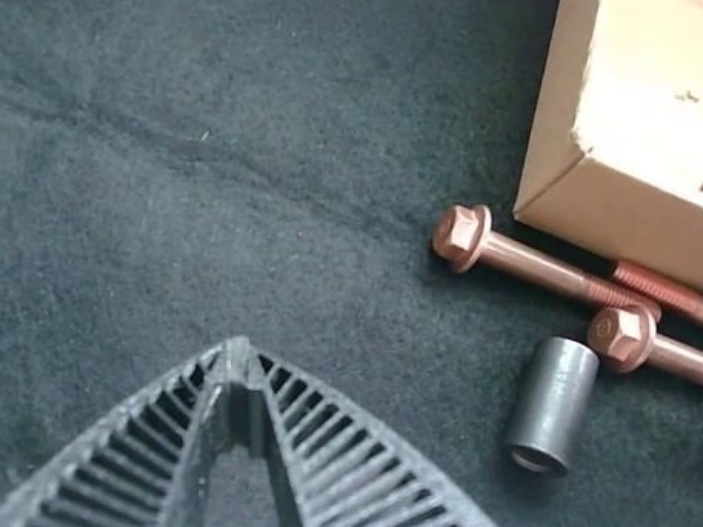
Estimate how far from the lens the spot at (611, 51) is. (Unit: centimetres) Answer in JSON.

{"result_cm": 26.6}

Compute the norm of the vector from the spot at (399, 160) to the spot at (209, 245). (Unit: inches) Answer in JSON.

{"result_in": 2.6}

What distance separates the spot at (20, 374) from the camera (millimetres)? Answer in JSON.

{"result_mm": 155}

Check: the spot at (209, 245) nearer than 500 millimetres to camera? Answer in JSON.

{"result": true}

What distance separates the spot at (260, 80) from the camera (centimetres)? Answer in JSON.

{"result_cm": 21.1}

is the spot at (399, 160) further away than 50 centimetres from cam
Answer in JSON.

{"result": false}

